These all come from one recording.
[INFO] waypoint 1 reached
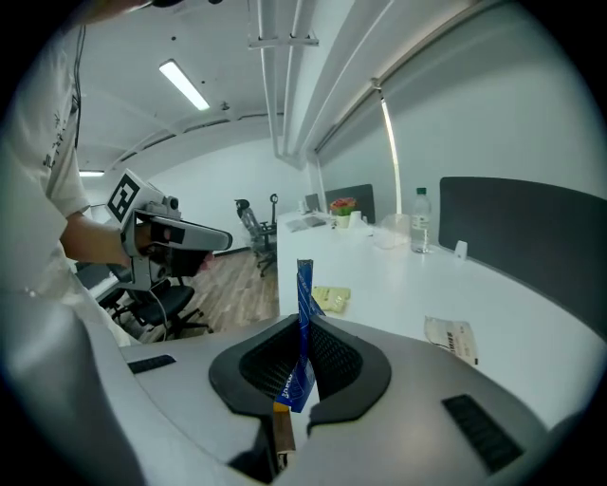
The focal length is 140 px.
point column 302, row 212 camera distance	194.8 cm
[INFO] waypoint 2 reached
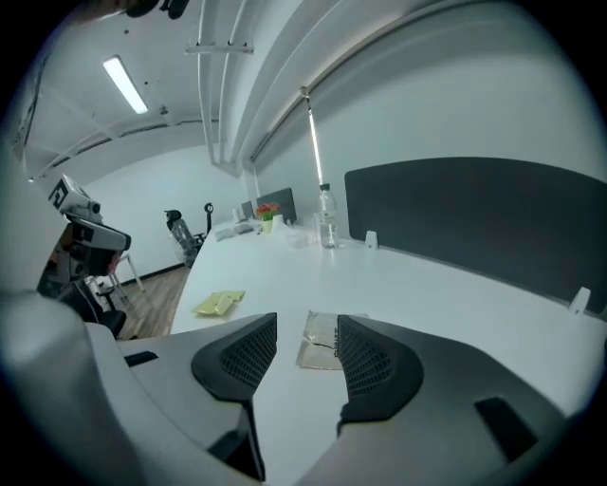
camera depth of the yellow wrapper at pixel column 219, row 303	26.7 cm
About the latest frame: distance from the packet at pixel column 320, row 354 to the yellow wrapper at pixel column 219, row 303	22.8 cm
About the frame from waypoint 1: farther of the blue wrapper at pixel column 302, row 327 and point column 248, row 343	the blue wrapper at pixel column 302, row 327
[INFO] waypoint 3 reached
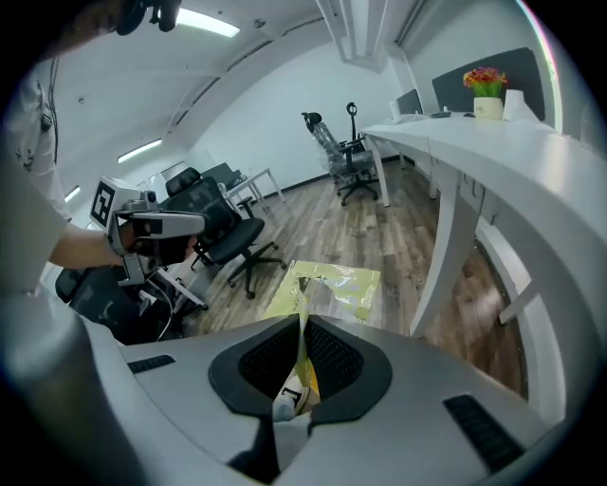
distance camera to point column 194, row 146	303.1 cm
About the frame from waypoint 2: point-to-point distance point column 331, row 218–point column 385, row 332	41.9 cm
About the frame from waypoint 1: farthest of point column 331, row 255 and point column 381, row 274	point column 331, row 255
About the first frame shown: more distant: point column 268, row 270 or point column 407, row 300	point column 268, row 270
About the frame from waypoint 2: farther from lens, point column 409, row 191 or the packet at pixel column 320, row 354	point column 409, row 191
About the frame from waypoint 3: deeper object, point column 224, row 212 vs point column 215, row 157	point column 215, row 157
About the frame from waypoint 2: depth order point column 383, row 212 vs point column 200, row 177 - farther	point column 200, row 177
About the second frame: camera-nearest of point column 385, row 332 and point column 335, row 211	point column 385, row 332
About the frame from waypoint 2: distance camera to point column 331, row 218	45.7 cm
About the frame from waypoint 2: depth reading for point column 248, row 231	103.6 cm
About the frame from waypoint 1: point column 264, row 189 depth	305.3 cm
